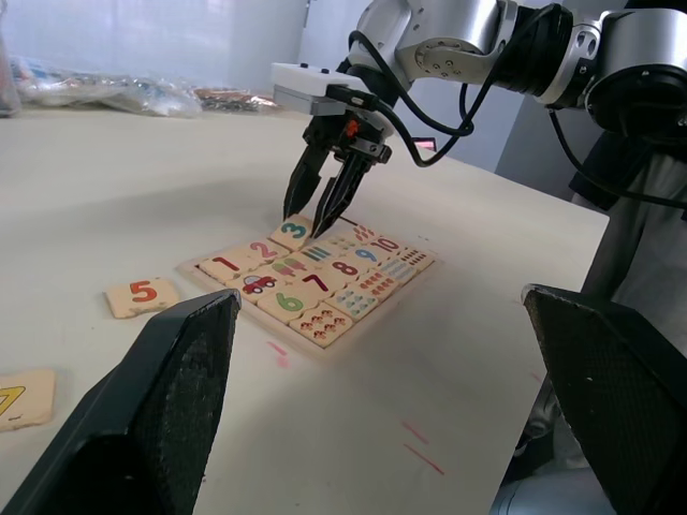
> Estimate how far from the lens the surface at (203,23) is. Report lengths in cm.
91cm
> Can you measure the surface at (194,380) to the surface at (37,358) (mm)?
174mm
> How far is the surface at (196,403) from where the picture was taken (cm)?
7cm
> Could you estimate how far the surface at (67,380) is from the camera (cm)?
19cm
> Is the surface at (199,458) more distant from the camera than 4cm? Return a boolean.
true
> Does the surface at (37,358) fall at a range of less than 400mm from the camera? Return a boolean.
true
